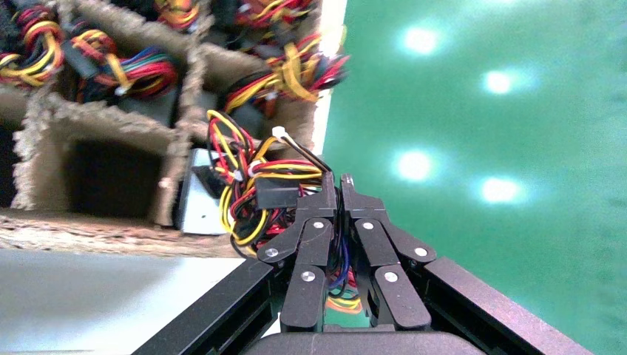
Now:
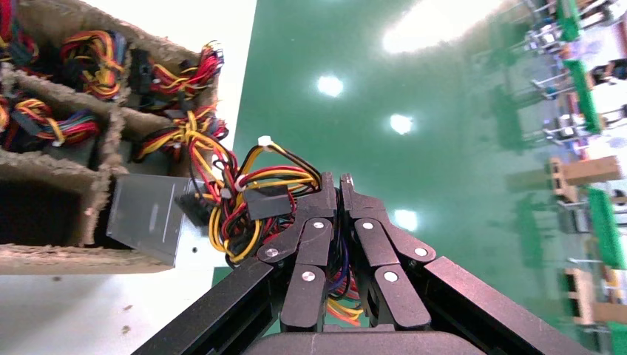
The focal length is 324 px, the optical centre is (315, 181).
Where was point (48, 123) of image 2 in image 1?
[106, 61]
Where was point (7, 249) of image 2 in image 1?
[67, 231]
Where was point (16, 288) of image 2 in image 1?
[111, 251]
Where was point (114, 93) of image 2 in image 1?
[190, 20]
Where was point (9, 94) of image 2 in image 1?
[67, 25]
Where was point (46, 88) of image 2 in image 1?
[109, 15]
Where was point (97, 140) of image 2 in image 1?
[179, 89]
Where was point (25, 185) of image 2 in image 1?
[106, 144]
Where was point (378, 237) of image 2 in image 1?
on the gripper
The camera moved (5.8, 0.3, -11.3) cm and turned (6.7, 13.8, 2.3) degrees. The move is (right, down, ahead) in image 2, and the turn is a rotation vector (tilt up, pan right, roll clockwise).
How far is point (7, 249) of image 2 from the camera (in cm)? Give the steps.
In image 1: (67, 231)
Lens distortion: small
With the camera's turn undone = (67, 231) rotated by (-6.7, -13.8, -2.3) degrees = (-97, 305)
Shift in x = -97 - 7 = -104 px
Pixels from centre = -97 - 315 = -412 px
Depth = (focal length · move right - pixels from centre · move ahead) / shift = (324 · 5.8 - (-412) · (-11.3)) / (-104) = (1879.2 - 4655.6) / (-104) = -2776.4 / (-104) = 26.7 cm
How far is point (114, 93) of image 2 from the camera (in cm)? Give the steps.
In image 1: (190, 20)
Lens distortion: small
With the camera's turn undone = (190, 20) rotated by (-6.7, -13.8, -2.3) degrees = (92, 54)
Shift in y = 54 - 93 = -39 px
Pixels from centre = 54 - 181 = -127 px
Depth = (focal length · move down - pixels from centre · move ahead) / shift = (324 · 0.3 - (-127) · (-11.3)) / (-39) = (97.2 - 1435.1) / (-39) = -1337.9 / (-39) = 34.3 cm
